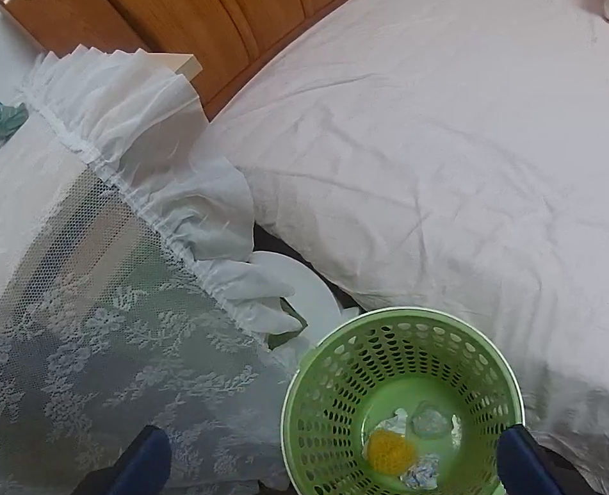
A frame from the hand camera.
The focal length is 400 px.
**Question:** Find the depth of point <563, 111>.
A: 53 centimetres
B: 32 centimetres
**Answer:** A

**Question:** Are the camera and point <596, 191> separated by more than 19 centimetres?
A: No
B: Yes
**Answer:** B

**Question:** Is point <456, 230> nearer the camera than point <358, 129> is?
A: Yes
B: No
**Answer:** A

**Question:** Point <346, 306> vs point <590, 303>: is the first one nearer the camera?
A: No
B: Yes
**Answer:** A

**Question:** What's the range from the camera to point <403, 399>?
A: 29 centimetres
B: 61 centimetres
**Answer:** B

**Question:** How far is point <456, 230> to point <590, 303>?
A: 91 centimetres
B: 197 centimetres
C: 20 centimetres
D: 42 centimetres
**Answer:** C

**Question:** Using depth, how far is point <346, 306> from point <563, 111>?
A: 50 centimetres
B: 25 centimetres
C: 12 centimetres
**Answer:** A

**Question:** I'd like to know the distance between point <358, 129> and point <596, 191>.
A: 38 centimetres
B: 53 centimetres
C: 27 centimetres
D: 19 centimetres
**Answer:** A

